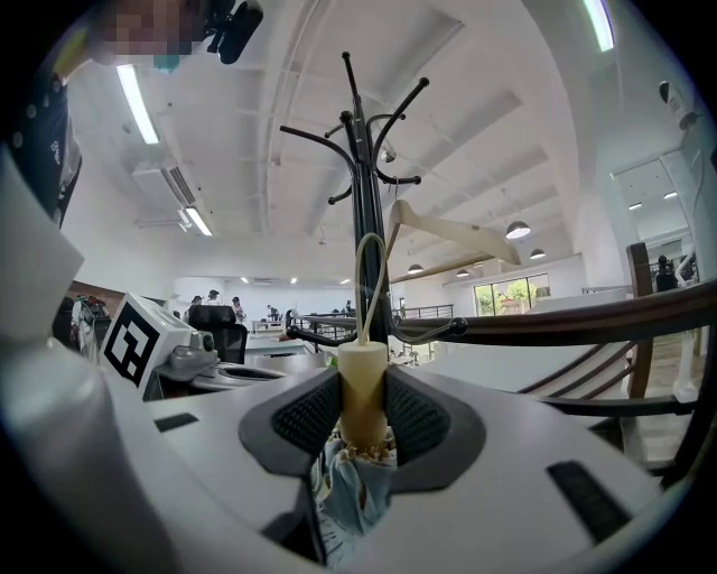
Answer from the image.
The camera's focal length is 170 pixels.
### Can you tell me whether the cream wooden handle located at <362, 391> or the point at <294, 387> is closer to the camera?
The point at <294, 387>

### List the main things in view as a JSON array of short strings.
["gripper jaws", "folded umbrella", "coat rack", "clothes hanger", "white cube with black marker", "office chair", "ceiling lights", "pendant lamps", "window", "person"]

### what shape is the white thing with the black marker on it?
a cube

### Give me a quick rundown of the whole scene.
A gripper's dark jaws are closed around a cream handle with a looped strap, with pale blue folded fabric below it. Right behind it is a black coat rack with a light-coloured hanger on it. The setting is a large white room with strip lights and pendant lamps, a person at the upper left and more people in the background.

